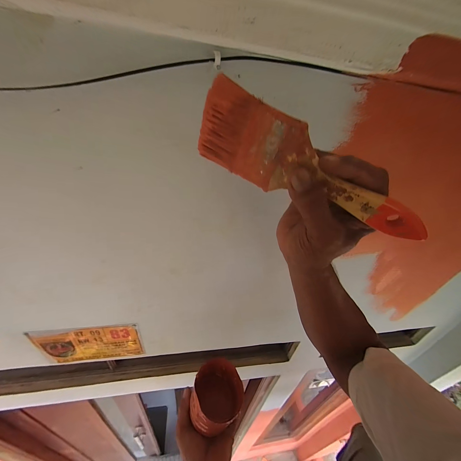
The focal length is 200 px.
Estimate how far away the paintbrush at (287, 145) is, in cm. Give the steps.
Opposite edges: (203, 108), (425, 239)
Actual span parallel to the image plane ≈ 21.5 cm
Span in the image = √((425 − 203)² + (239 − 108)²) = 258 px
Distance = focal length × actual span / span in the image = 200 × 21.5 / 258 = 16.7 cm
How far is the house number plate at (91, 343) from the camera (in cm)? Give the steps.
Opposite edges: (37, 348), (140, 340)
Actual span parallel to the image plane ≈ 27.8 cm
Span in the image = √((140 − 37)² + (348 − 340)²) = 103 px
Distance = focal length × actual span / span in the image = 200 × 27.8 / 103 = 54.0 cm
